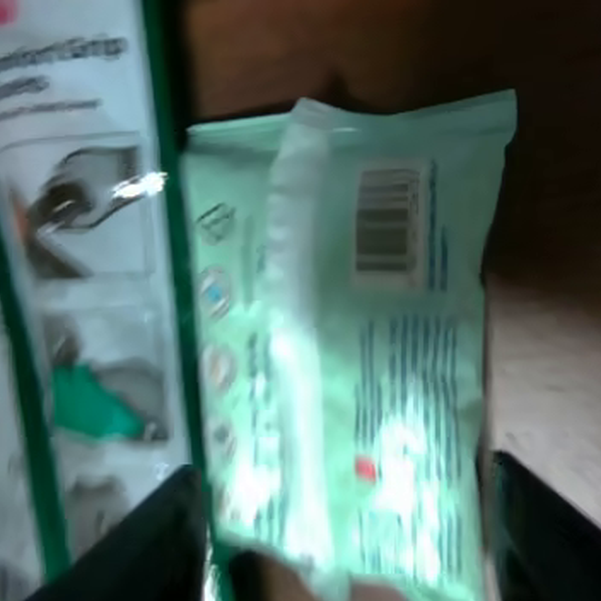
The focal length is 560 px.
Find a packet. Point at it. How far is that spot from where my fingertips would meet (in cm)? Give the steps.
Where the fingertips would meet: pixel (331, 508), depth ~ 9.5 cm
Packet: pixel (340, 238), depth ~ 12.2 cm
Forward = object depth - fingertip depth = 12.2 - 9.5 = 2.7 cm
Right of the fingertips ~ 0.2 cm
Down from the fingertips ~ -5.0 cm
Straight-line distance = sqrt(forward**2 + right**2 + down**2) = sqrt(2.7**2 + 0.2**2 + (-5.0)**2) = 5.7 cm
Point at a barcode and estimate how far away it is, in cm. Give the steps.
Position in the image: (390, 190)
Edge pixels: (386, 279), (390, 166)
Size in pixels = sqrt((390 - 386)**2 + (279 - 166)**2) = 113 px
True size ~ 2.4 cm
Distance = focal length * true size / size in pixels = 560 * 2.4 / 113 = 11.9 cm
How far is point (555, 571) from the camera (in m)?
0.064
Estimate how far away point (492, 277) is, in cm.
13.4
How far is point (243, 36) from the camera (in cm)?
14.4
